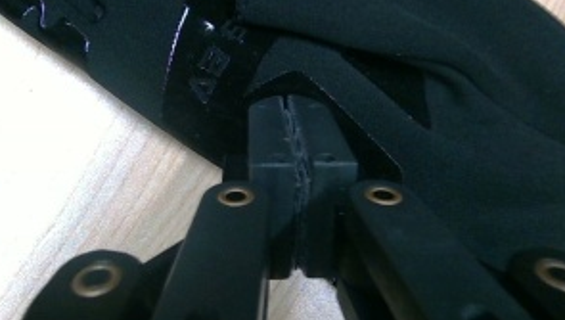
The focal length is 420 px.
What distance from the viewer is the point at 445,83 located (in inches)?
4.65

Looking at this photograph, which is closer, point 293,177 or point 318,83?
point 293,177

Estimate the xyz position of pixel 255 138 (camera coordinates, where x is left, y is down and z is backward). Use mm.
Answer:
(6, -5, -89)

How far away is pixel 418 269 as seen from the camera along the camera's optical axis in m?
0.058

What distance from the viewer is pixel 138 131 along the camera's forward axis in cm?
11.3

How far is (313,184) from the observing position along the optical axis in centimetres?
8.1

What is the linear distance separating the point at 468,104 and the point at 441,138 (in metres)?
0.016

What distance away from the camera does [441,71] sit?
11.7 centimetres

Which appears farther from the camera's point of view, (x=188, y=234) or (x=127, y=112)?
(x=127, y=112)

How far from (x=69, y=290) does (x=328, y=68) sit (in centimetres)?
8.1

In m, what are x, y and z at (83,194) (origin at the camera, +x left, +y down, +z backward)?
(0.053, 0.009, -0.107)

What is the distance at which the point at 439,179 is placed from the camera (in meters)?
0.108

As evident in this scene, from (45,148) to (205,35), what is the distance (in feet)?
0.174

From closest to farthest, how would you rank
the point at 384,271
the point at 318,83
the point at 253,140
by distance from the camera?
the point at 384,271
the point at 253,140
the point at 318,83

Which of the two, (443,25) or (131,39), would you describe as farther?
(443,25)

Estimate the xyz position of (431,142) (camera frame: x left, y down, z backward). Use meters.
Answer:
(-0.038, -0.005, -0.109)

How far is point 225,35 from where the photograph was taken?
0.106 metres

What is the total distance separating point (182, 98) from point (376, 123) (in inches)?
1.96

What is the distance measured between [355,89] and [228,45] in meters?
0.035

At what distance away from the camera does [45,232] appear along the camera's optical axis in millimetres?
104

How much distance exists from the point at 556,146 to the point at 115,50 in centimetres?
12.3

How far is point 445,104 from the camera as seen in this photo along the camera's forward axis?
0.117m

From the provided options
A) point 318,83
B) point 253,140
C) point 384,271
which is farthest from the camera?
point 318,83
